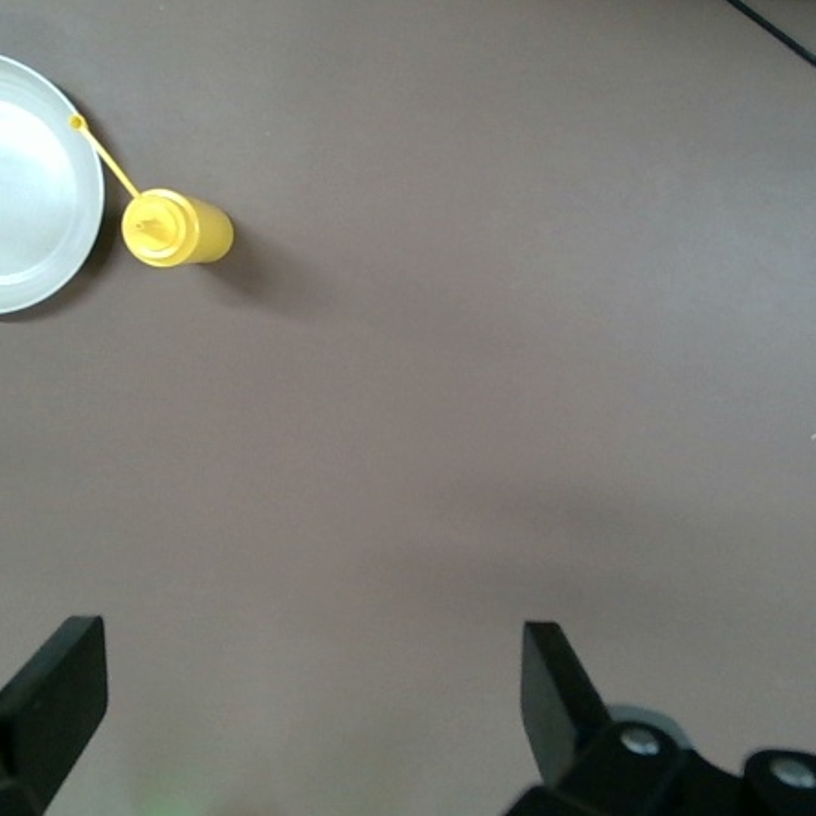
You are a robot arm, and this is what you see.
Prompt: How far are you from the yellow squeeze bottle @ (x=181, y=230)? Measure from the fingertips. Round it.
Response: 33 centimetres

